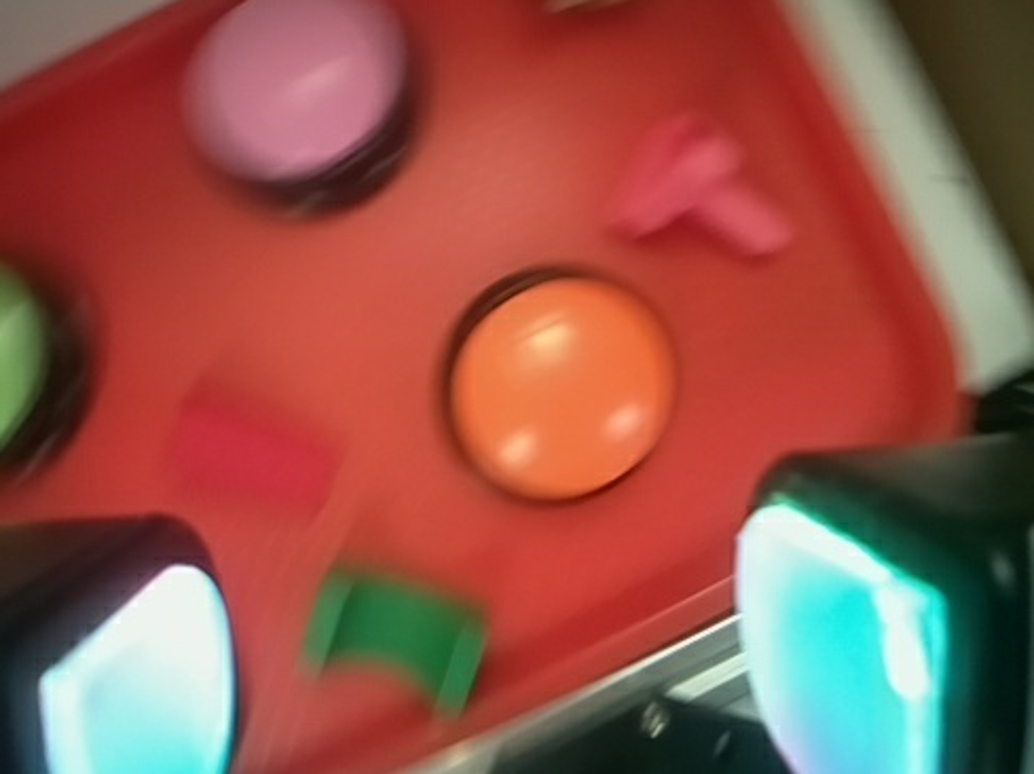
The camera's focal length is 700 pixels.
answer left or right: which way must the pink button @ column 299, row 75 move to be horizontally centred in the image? right
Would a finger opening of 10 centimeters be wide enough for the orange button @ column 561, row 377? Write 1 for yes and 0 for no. 1
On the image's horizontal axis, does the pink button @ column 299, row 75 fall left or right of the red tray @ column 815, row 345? left
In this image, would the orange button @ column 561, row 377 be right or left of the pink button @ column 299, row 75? right
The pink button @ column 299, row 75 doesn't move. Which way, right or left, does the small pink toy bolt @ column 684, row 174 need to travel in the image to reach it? left
